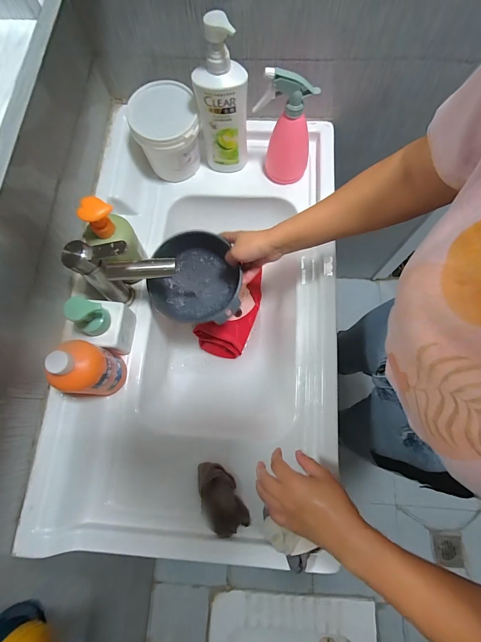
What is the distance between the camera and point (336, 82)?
581 mm

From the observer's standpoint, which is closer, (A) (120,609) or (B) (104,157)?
(B) (104,157)

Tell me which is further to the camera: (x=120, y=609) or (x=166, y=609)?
(x=166, y=609)

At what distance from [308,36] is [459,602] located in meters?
0.762

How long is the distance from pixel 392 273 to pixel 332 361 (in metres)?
0.941

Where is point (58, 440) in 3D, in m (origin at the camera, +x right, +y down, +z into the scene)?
(-0.281, 0.184, 0.480)

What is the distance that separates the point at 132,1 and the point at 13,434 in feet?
2.206

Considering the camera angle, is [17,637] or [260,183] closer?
[17,637]

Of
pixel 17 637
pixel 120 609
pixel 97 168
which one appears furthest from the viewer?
pixel 120 609

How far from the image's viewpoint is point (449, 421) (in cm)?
21.6

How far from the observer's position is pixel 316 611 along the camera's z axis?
3.770 feet

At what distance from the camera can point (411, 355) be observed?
250mm

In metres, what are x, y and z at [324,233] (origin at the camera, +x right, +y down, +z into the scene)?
(0.118, -0.122, 0.436)

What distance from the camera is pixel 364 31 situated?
0.509 meters

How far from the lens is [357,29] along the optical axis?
50.8cm

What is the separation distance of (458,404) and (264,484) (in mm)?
280

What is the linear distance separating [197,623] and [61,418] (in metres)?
1.146

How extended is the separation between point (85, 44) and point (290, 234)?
0.482 m

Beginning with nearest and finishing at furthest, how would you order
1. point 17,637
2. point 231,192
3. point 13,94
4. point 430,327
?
point 430,327, point 13,94, point 17,637, point 231,192

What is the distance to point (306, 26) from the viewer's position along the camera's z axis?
0.503 metres

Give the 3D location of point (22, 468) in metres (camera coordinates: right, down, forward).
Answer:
(-0.312, 0.211, 0.446)

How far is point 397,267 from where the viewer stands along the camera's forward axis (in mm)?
1291

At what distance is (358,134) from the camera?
0.687 meters
